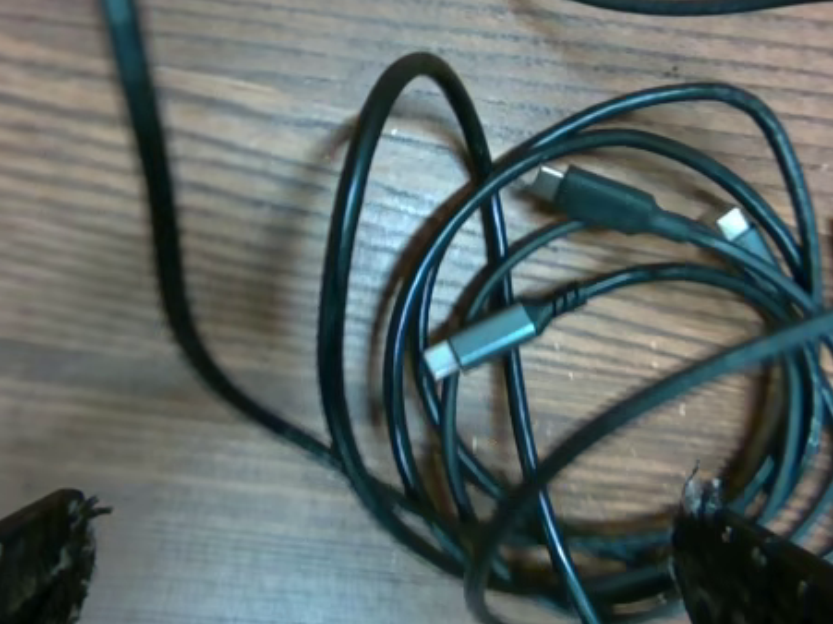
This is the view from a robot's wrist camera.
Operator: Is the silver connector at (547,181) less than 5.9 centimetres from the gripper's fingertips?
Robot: No
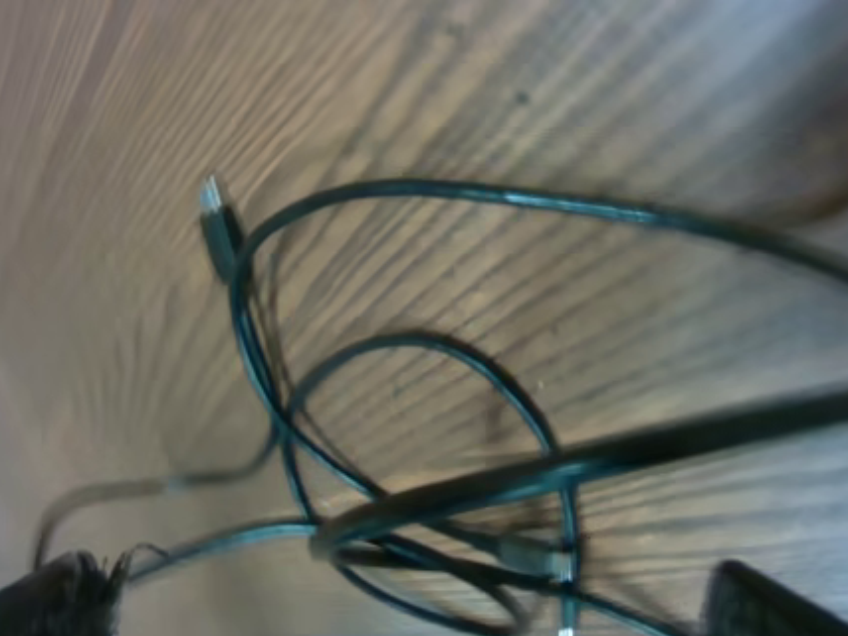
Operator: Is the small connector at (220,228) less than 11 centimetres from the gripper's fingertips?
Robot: No
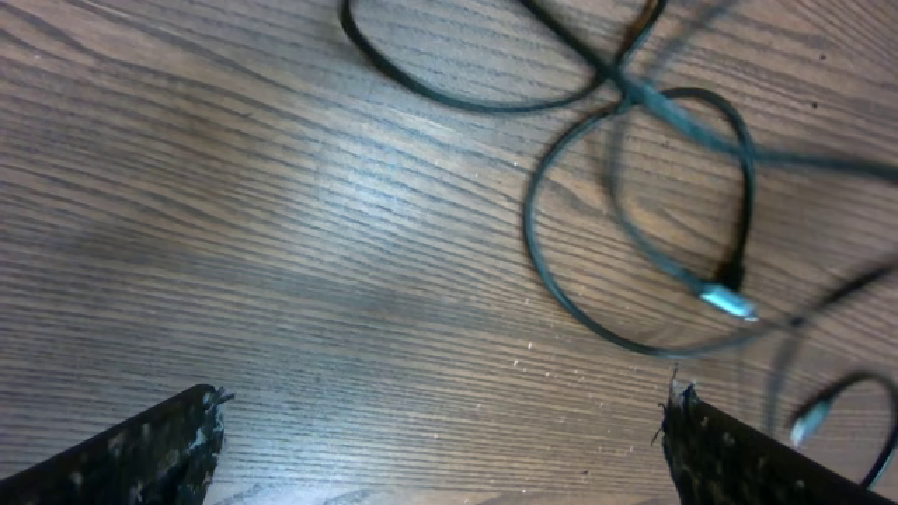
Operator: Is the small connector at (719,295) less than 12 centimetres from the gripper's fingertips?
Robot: No
